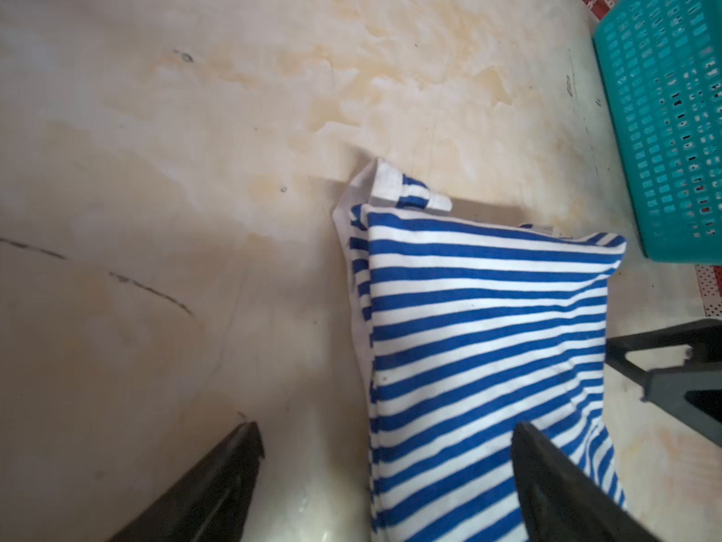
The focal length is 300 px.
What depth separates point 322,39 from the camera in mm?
138

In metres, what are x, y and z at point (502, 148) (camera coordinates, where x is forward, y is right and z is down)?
(0.204, 0.099, -0.080)

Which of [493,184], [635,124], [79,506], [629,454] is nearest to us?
[79,506]

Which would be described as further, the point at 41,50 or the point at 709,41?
the point at 709,41

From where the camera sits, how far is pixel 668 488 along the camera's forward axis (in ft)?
0.89

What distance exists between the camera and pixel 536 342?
0.15 metres

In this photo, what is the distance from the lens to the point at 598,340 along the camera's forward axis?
6.81 inches

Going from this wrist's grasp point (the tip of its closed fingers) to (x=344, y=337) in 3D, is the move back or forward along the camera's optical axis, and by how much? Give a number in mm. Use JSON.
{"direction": "forward", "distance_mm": 26}

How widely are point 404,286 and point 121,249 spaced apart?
0.09 meters

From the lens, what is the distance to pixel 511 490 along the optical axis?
11.8cm

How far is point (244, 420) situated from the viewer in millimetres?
100

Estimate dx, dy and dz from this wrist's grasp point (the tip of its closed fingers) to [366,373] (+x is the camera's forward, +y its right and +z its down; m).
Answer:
(0.027, -0.004, -0.011)

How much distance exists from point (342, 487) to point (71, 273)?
105 mm

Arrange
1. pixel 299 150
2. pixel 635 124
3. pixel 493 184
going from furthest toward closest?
1. pixel 635 124
2. pixel 493 184
3. pixel 299 150

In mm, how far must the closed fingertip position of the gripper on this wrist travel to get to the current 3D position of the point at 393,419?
14

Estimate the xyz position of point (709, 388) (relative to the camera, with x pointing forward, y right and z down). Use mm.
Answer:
(143, 178, 56)

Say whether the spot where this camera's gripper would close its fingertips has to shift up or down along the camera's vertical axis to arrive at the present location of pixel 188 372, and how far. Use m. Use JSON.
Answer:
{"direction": "up", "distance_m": 0.021}

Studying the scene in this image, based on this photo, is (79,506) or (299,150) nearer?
(79,506)

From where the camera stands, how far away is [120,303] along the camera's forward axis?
0.09 meters

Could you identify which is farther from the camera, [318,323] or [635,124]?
[635,124]

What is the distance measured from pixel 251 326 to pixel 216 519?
0.160 ft

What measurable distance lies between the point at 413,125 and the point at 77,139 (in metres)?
0.13

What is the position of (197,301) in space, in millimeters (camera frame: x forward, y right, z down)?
(98, -50, 9)

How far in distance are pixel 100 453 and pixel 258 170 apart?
0.09m

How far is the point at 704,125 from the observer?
0.27 metres

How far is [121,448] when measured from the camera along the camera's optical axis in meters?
0.09

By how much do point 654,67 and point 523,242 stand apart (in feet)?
1.11
